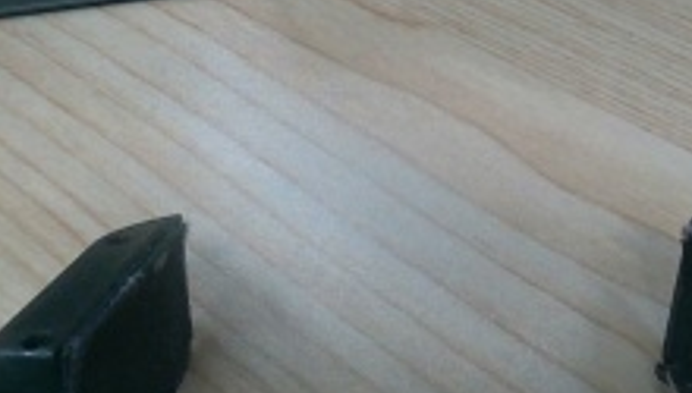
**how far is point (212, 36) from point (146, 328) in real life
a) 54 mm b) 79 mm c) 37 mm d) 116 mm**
b

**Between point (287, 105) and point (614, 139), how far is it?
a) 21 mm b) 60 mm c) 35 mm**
b

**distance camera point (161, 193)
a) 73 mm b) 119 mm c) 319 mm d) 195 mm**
b

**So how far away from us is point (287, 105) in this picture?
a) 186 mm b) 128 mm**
b

